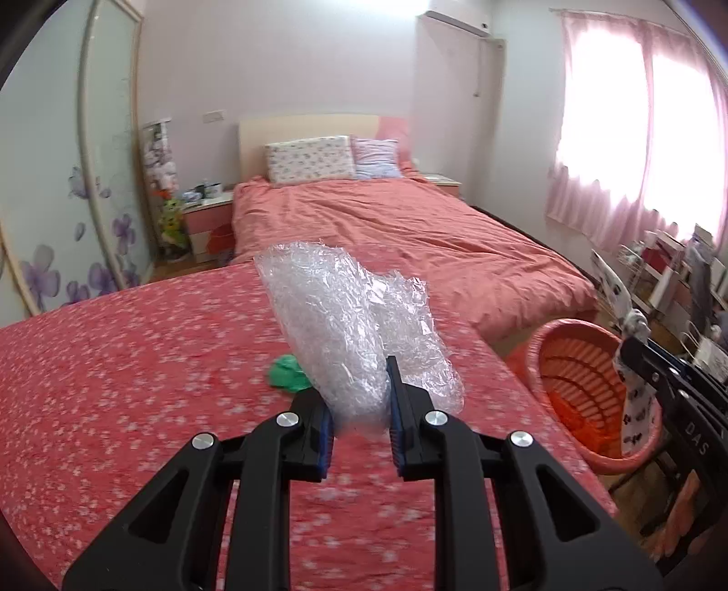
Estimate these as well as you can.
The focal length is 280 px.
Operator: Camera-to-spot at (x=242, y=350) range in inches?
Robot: 12.0
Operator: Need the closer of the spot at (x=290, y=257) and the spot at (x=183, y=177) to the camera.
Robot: spot at (x=290, y=257)
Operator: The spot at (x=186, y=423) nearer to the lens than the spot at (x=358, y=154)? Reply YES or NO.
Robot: YES
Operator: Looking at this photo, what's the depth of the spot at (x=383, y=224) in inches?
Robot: 53.6
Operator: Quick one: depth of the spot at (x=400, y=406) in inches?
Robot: 3.3
